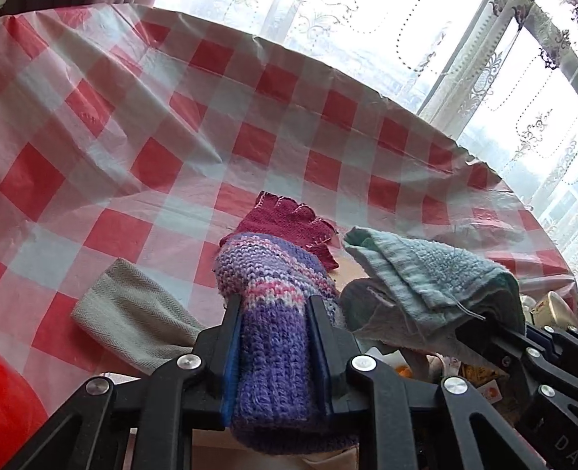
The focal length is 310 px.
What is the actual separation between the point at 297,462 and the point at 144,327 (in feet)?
0.519

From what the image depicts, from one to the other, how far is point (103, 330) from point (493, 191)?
68.5 centimetres

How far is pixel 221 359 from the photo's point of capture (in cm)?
8.1

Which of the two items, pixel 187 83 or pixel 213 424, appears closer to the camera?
pixel 213 424

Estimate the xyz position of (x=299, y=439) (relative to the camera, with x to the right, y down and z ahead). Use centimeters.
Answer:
(0.4, 6.5, 8.3)

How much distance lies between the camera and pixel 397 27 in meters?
0.446

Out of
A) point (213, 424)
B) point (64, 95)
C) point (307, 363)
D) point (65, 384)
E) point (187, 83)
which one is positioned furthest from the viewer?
point (187, 83)

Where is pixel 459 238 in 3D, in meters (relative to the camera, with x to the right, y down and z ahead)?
(0.294, 0.008, 0.476)

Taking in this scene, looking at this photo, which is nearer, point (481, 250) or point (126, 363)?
point (126, 363)

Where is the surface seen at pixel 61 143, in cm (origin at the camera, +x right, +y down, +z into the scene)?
(-21.8, -8.6, 22.8)

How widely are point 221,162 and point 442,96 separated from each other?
471 millimetres

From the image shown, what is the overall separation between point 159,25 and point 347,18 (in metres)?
0.334

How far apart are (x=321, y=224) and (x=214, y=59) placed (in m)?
0.298

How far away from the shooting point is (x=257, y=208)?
37.3 cm

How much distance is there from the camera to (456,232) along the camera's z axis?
1.587 feet

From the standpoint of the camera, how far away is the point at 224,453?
0.576 feet

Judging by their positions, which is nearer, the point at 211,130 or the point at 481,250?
the point at 211,130

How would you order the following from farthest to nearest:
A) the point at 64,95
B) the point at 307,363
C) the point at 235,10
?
the point at 235,10
the point at 64,95
the point at 307,363

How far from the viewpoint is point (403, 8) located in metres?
0.418

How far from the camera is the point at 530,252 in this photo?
0.422 m

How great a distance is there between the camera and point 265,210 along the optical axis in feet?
1.228

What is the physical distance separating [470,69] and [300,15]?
362 millimetres

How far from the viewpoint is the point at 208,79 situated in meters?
0.409
